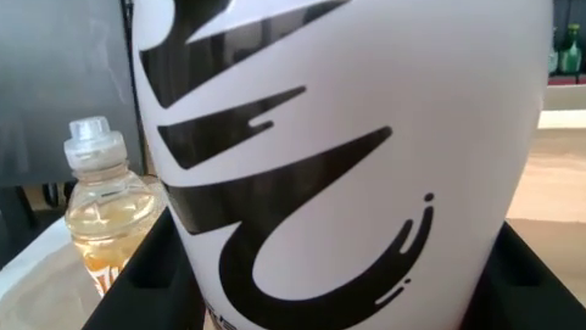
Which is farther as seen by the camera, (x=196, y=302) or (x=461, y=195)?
(x=196, y=302)

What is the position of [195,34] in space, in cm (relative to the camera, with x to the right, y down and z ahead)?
(-1.3, -1.7, 5.4)

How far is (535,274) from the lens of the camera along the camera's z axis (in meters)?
0.082

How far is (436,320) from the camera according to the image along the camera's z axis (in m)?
0.075

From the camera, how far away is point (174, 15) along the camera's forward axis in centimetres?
5.5

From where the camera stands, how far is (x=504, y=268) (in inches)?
3.41

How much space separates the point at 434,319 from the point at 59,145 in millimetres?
611

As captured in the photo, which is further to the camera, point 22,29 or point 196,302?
point 22,29

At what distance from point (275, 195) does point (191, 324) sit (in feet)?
0.136

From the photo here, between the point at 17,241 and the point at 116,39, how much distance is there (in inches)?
13.68

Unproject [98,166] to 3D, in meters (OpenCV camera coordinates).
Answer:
(-0.134, 0.001, 0.273)

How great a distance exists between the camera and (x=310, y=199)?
5.9cm

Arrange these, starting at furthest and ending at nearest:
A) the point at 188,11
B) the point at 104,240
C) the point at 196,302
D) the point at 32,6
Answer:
the point at 32,6 > the point at 104,240 > the point at 196,302 > the point at 188,11

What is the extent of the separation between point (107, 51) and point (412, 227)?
22.89 inches

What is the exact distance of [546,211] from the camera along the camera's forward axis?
0.527 metres

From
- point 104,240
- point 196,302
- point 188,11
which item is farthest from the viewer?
point 104,240

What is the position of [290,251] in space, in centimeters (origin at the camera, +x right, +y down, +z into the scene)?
(0.0, 1.4, 6.3)

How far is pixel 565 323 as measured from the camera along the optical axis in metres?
0.070

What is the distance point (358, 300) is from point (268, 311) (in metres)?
0.016

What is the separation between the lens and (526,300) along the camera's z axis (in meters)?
0.075

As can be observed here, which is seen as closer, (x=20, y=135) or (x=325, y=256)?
(x=325, y=256)

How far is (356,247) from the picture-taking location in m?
0.062

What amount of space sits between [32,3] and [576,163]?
720mm
